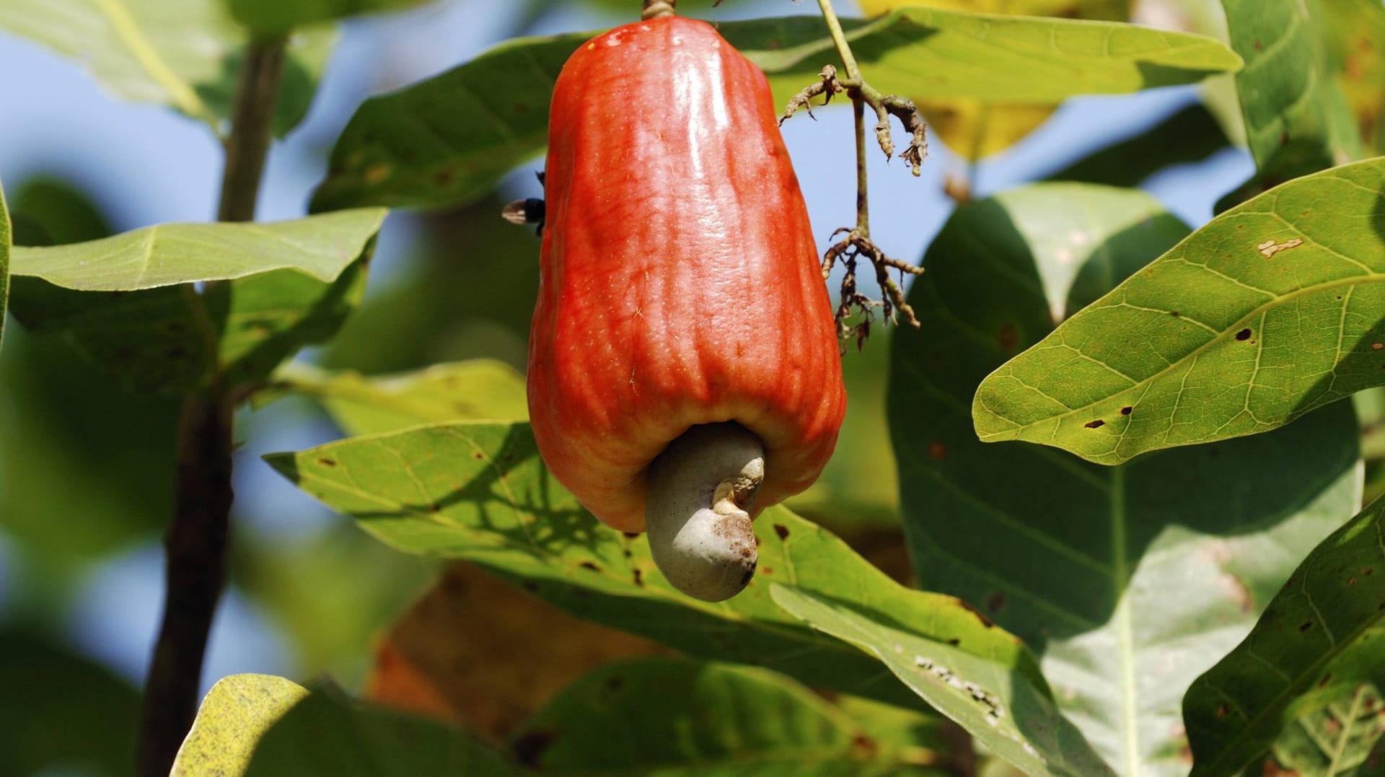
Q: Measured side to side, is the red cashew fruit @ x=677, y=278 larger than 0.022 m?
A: yes
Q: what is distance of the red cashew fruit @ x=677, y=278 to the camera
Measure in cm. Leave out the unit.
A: 36
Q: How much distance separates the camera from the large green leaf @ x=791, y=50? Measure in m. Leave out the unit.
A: 0.45
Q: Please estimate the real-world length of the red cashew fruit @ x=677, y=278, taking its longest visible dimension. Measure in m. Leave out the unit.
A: 0.10
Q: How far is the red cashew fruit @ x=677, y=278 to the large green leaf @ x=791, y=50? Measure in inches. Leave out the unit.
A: 4
